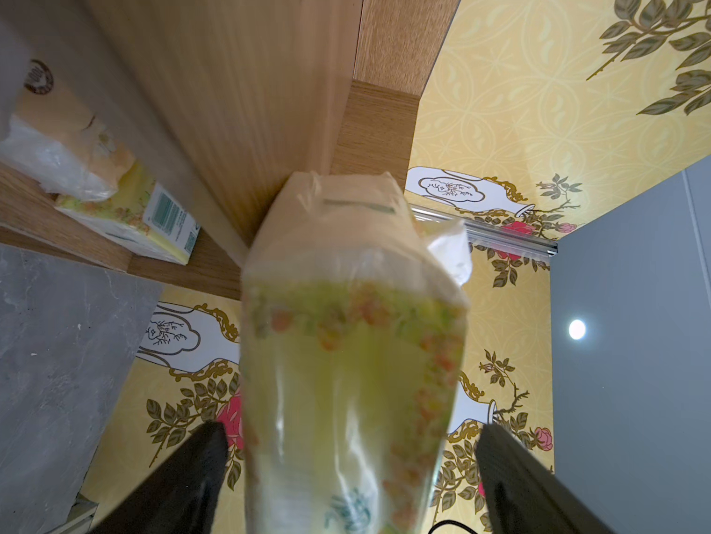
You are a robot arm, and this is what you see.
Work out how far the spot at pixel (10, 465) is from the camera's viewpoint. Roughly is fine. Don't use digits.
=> three hundred eighty-eight millimetres
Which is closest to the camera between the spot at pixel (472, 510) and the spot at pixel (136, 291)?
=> the spot at pixel (136, 291)
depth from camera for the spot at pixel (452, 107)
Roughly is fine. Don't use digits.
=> five hundred seventy-five millimetres
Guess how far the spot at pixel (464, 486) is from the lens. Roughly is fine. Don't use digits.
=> six hundred ninety-six millimetres
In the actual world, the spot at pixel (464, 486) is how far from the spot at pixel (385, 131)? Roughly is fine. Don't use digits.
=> seven hundred eighteen millimetres
